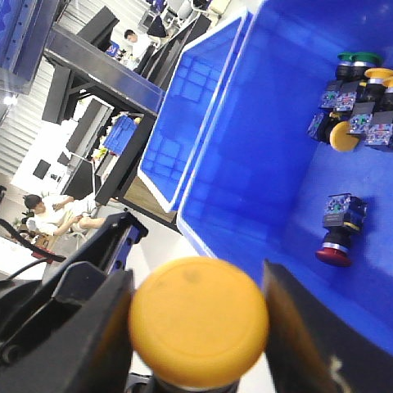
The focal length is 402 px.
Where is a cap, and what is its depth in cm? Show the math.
Location: (199, 328)
Edges: (128, 324), (268, 324)
Size in pixels = 268 - 128 = 140 px
Real size ~ 3.4 cm
Distance = focal length * real size / size in pixels = 402 * 3.4 / 140 = 9.8 cm
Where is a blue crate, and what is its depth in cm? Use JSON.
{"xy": [275, 147], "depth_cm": 56.6}
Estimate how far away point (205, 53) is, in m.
0.89
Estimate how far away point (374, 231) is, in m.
0.44
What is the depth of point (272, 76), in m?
0.55
